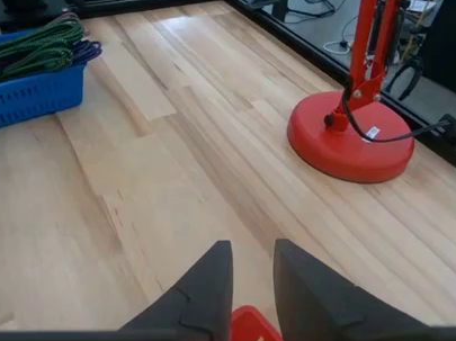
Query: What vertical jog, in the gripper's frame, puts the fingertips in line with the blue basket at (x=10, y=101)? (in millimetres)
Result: up by 9 millimetres
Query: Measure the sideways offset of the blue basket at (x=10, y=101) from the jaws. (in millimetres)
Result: left by 239 millimetres
